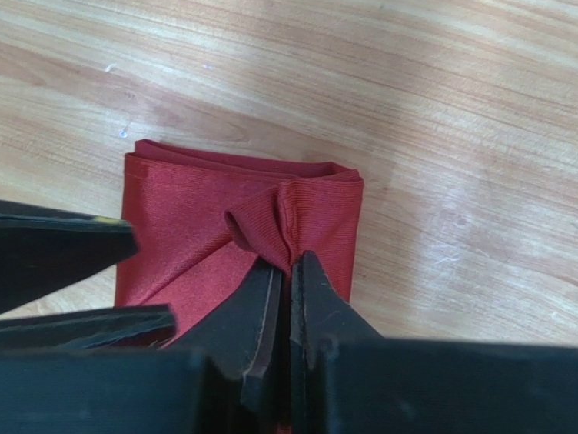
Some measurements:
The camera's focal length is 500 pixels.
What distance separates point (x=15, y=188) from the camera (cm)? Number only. 21.5
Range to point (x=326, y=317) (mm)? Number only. 95
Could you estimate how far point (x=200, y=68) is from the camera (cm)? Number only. 19.1
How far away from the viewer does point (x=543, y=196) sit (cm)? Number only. 17.1
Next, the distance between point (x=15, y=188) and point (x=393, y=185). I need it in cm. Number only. 16.1
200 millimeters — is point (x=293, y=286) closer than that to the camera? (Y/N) Y
